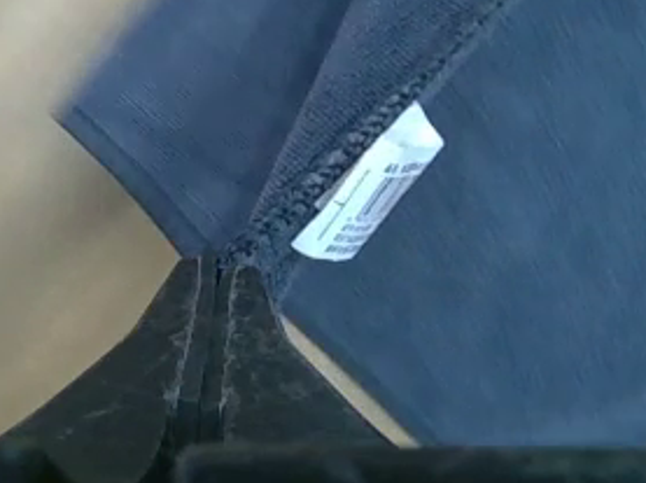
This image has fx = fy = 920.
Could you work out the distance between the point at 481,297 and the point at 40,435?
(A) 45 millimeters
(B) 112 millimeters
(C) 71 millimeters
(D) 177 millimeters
(D)
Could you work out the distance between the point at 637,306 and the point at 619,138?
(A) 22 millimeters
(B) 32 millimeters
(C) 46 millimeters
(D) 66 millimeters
(C)
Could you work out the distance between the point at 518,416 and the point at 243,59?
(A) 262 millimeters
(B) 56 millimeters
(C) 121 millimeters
(C)
